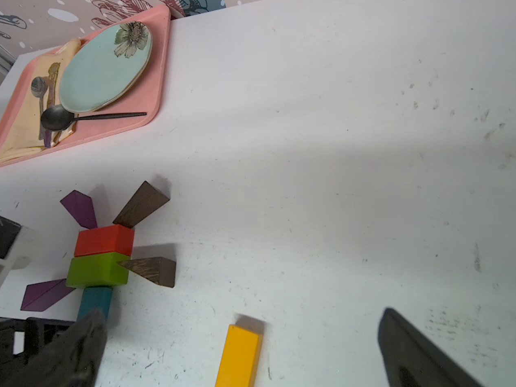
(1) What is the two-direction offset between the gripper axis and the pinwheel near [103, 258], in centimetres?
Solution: left by 15.7 centimetres and down by 13.5 centimetres
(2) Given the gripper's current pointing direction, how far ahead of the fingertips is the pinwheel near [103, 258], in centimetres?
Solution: 16.7 centimetres
